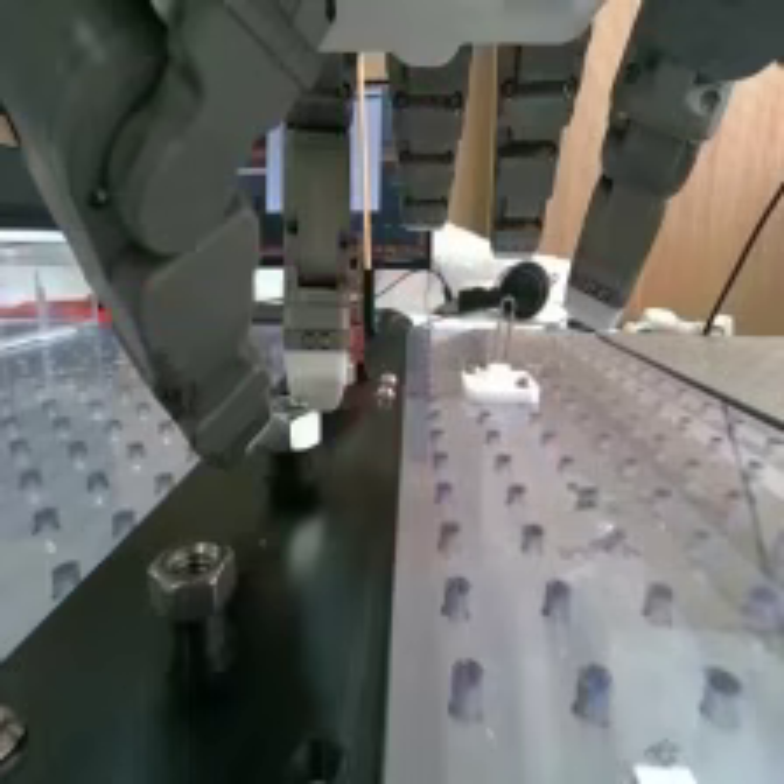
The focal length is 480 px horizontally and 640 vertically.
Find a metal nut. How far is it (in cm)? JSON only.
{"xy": [190, 582], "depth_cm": 7.8}
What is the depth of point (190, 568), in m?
0.083
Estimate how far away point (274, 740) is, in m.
0.071
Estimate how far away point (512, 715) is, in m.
0.086
